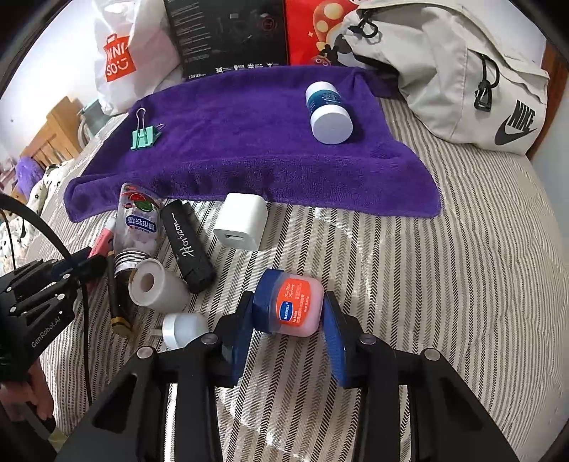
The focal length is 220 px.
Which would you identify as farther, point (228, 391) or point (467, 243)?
point (467, 243)

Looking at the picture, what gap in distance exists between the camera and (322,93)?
170 millimetres

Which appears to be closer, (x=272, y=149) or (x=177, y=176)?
(x=177, y=176)

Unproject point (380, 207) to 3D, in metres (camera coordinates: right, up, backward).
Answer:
(0.063, 0.024, -0.142)

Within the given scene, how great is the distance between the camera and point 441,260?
0.423ft

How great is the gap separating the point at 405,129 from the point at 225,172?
0.203m

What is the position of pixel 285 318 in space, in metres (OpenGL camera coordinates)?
(-0.002, -0.038, -0.105)

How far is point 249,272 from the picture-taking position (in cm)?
13.7

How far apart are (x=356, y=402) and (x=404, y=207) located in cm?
13.2

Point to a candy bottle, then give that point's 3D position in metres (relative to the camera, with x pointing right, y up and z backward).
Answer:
(139, 224), at (-0.110, 0.013, -0.133)

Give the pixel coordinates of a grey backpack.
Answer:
(462, 71)

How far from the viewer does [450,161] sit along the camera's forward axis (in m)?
0.176

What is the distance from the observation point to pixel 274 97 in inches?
9.27

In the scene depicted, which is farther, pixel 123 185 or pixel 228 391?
pixel 123 185

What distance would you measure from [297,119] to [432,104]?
0.514 ft

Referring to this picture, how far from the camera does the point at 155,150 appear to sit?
209 millimetres

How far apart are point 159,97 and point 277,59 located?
20.2cm

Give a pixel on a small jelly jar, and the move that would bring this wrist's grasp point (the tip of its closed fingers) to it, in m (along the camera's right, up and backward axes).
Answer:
(301, 309), offset (0.005, 0.003, 0.023)

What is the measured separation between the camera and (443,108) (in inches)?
6.25

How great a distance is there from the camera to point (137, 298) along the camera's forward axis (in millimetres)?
103
